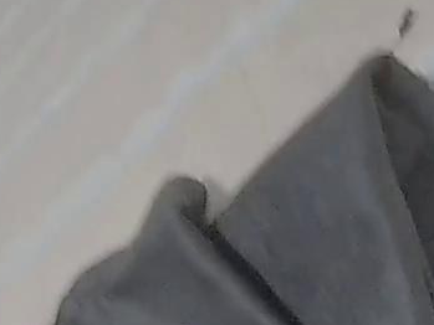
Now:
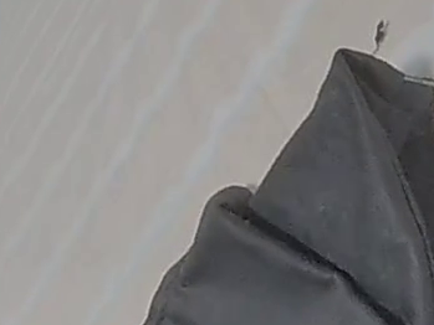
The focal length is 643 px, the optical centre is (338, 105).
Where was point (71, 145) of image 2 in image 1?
[1, 81]
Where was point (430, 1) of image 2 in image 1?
out of view
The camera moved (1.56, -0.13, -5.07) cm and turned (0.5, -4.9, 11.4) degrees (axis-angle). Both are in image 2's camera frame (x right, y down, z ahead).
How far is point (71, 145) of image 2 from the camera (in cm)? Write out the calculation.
In image 1: (1, 81)
Lens distortion: too large to triangulate
Estimated depth ~ 44.6 cm
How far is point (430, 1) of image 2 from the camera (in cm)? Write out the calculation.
In image 1: out of view, so can't triangulate
Estimated depth ~ 22.6 cm
